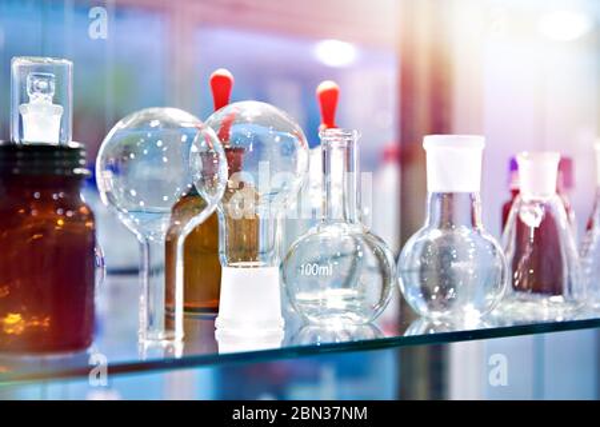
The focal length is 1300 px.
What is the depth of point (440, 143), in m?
0.760
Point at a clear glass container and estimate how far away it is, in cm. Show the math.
Location: (152, 196)
Edge pixels: (160, 108), (160, 340)
Size in pixels = 340 - 108 = 232 px
Real size ≈ 11.8 cm
Distance from the camera = focal length * real size / size in pixels = 1300 * 11.8 / 232 = 66.1 cm
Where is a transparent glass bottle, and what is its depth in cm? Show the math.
Location: (339, 248)
Edge pixels: (339, 322), (340, 130)
Size in pixels = sqrt((340 - 339)^2 + (322 - 130)^2) = 192 px
Real size ≈ 10.9 cm
Distance from the camera = focal length * real size / size in pixels = 1300 * 10.9 / 192 = 73.8 cm
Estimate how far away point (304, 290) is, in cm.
73.5
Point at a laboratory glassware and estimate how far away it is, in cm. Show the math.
Location: (256, 211)
Edge pixels: (246, 334), (262, 104)
Size in pixels = sqrt((262 - 246)^2 + (334 - 104)^2) = 231 px
Real size ≈ 12.6 cm
Distance from the camera = focal length * real size / size in pixels = 1300 * 12.6 / 231 = 70.9 cm
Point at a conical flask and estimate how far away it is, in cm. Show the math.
Location: (540, 246)
Edge pixels: (538, 152), (543, 319)
Size in pixels = sqrt((543 - 538)^2 + (319 - 152)^2) = 167 px
Real size ≈ 10.6 cm
Distance from the camera = focal length * real size / size in pixels = 1300 * 10.6 / 167 = 82.5 cm
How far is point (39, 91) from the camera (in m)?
0.733
